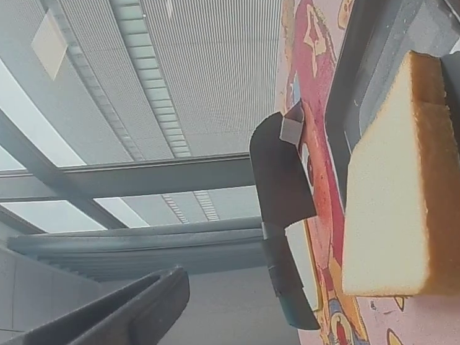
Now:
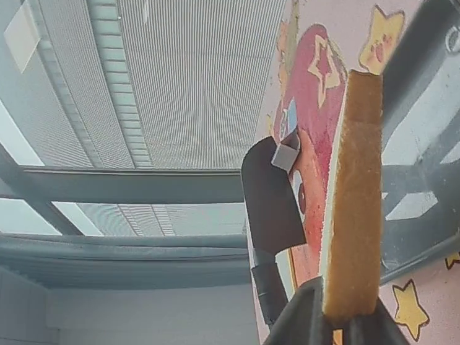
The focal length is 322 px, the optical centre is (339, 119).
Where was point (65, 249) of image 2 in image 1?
[110, 243]
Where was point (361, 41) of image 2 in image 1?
[338, 2]
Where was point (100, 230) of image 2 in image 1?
[145, 220]
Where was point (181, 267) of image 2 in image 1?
[225, 251]
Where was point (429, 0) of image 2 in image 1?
out of view
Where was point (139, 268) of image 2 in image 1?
[185, 254]
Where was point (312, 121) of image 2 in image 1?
[310, 92]
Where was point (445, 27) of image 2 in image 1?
out of view
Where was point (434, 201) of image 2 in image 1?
hidden
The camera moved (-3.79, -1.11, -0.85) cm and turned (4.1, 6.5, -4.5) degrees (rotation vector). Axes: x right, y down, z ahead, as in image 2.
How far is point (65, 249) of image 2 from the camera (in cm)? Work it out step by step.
Same point in image 1: (110, 243)
Lens distortion: too large to triangulate
Depth: about 169.1 cm
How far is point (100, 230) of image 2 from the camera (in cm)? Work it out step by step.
Same point in image 1: (145, 220)
Lens distortion: too large to triangulate
Depth: about 199.4 cm
